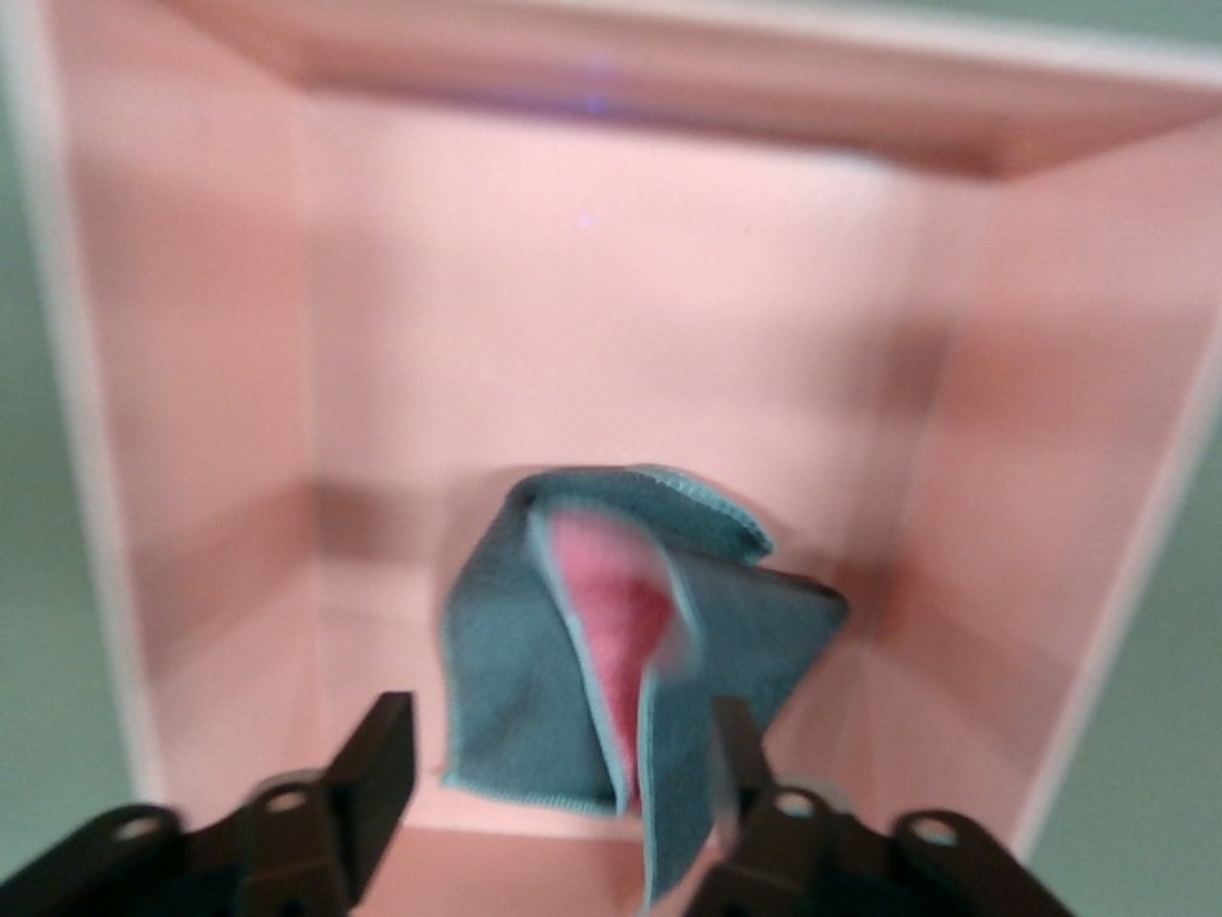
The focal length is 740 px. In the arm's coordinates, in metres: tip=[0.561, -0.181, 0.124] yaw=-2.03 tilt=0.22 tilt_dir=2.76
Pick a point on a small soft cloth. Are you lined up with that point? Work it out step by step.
Small soft cloth: pixel (613, 602)
Where the gripper would land: (576, 551)
Error right in the image ≈ 0.012 m
Error up in the image ≈ -0.016 m
Image right, in the arm's axes = (cos(yaw), sin(yaw)) = (cos(-2.03), sin(-2.03)) = (-0.443, -0.896)
Image up, in the arm's axes = (-sin(yaw), cos(yaw)) = (0.896, -0.443)
Move = error right × image right + error up × image up = 0.012 × (-0.443, -0.896) + (-0.016) × (0.896, -0.443) = (-0.020, -0.004) m
Target = tip + move = (0.561, -0.181) + (-0.020, -0.004) = (0.541, -0.185) m
Length of the move = √((-0.020)² + (-0.004)²) = 0.02040 m
Lined up (within 0.02 m)? 0.02040 ≥ 0.02, so no
